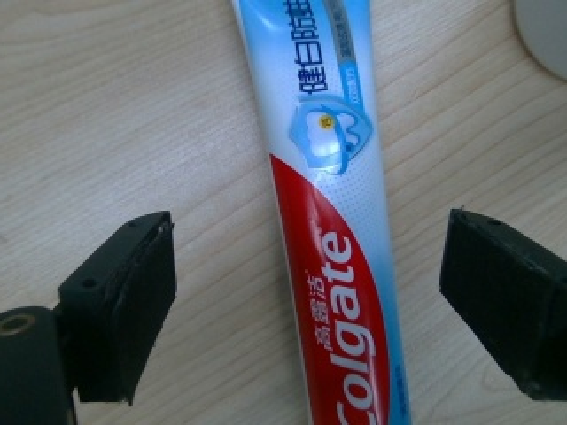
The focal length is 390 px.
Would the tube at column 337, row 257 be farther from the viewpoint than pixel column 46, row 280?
no

